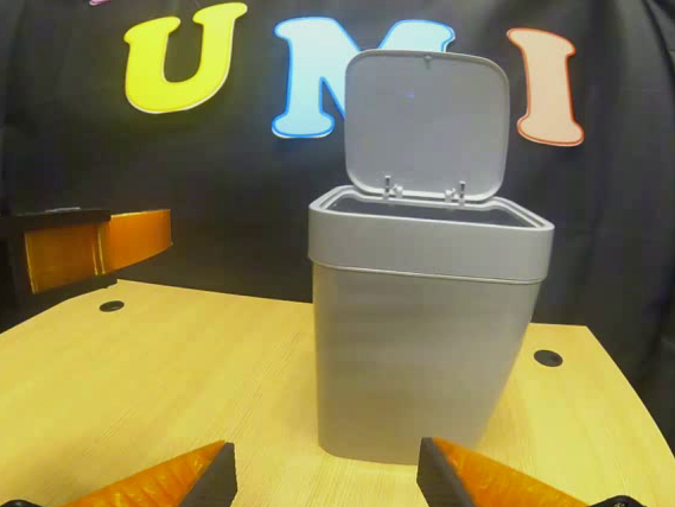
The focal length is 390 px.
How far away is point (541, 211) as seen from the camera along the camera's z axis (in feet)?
2.202

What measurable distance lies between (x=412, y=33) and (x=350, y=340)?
63.7cm

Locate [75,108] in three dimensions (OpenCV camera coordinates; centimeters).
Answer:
(-61.7, -41.2, 67.8)

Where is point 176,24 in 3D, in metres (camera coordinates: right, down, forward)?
(-0.343, -0.581, 0.625)

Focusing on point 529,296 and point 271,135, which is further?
point 271,135

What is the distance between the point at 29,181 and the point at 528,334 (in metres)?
1.223

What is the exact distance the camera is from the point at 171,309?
0.664 m

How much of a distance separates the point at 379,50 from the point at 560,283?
0.638 m

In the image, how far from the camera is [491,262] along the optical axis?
0.835 ft

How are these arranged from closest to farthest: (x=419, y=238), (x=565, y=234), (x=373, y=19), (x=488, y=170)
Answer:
(x=419, y=238) → (x=488, y=170) → (x=373, y=19) → (x=565, y=234)

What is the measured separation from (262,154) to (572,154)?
0.613m

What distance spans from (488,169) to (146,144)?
0.669 m

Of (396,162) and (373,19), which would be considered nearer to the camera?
(396,162)

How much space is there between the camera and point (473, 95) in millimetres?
373

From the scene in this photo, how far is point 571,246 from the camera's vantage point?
2.234ft

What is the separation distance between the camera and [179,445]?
12.86 inches

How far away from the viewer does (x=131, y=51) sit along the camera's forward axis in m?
0.638

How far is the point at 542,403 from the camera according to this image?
0.429 m

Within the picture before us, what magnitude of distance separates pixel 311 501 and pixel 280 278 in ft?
1.745

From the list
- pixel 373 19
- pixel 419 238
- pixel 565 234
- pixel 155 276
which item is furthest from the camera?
pixel 155 276

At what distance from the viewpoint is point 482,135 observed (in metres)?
0.396

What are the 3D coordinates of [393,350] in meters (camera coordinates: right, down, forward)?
(0.046, 0.089, 0.295)

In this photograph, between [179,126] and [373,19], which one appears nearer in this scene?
[373,19]
